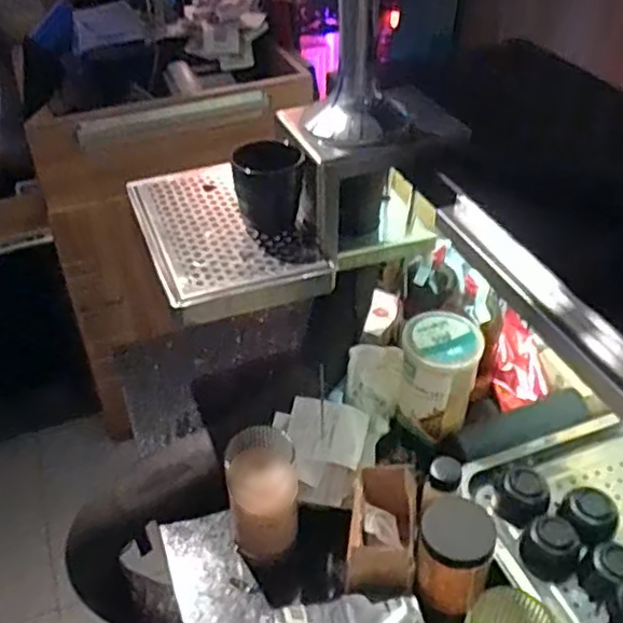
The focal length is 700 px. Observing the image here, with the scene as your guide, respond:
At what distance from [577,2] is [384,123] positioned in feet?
6.994

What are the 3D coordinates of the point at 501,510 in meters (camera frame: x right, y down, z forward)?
(0.201, 0.210, 0.742)

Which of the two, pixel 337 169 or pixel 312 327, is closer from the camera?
pixel 337 169

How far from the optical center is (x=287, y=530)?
0.707 m

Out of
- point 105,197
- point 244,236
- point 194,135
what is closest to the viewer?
point 244,236

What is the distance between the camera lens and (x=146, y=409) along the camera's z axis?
2.932 feet

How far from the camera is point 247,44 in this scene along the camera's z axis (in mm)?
1457

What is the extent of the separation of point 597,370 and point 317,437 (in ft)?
1.078

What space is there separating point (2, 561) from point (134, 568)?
792 millimetres

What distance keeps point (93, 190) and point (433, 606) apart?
1.016 m

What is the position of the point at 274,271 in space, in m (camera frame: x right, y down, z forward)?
(-0.037, -0.040, 0.689)

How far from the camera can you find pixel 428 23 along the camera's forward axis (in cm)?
242.6

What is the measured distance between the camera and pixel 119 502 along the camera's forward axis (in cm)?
78.0

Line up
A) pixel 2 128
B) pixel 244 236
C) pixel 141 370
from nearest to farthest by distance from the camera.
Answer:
pixel 244 236
pixel 141 370
pixel 2 128

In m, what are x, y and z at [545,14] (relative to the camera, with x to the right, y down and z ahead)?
(0.863, -1.095, 2.591)

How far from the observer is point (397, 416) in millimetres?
831

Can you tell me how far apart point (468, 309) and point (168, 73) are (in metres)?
0.962

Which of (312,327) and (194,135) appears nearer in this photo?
(312,327)

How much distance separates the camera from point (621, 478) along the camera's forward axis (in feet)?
2.532

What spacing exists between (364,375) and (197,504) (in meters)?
0.241

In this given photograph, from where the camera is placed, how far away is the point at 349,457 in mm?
745

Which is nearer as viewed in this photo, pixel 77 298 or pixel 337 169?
pixel 337 169

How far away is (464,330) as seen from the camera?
2.537 ft
